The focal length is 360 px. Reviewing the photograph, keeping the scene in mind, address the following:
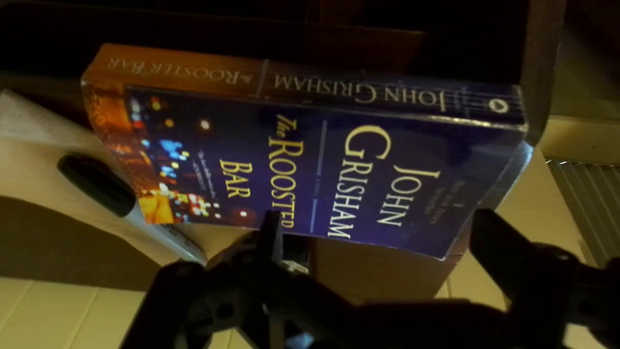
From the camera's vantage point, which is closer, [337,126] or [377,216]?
[337,126]

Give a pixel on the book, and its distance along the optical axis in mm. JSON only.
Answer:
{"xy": [310, 165], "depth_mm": 173}

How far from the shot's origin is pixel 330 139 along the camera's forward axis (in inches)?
6.26

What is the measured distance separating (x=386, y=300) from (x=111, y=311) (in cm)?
30.1

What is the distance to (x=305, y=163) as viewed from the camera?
0.17m

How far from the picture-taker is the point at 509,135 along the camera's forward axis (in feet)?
0.48

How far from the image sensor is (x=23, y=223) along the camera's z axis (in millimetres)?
300

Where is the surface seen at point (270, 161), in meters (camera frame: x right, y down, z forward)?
(-0.020, -0.008, 0.174)

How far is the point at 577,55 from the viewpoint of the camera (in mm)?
834

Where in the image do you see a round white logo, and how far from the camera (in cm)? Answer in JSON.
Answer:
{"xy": [497, 106], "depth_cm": 15.0}

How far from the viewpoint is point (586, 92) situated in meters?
0.70

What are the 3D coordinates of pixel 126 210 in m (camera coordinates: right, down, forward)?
(-0.127, 0.023, 0.244)

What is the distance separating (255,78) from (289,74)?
0.01m

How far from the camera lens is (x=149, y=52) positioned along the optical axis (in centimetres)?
16.3

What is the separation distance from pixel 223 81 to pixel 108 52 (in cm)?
5.6

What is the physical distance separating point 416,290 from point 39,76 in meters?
0.31

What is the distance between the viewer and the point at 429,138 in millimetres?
152

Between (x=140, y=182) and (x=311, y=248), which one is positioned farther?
(x=311, y=248)

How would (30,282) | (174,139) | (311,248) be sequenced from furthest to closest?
(30,282)
(311,248)
(174,139)
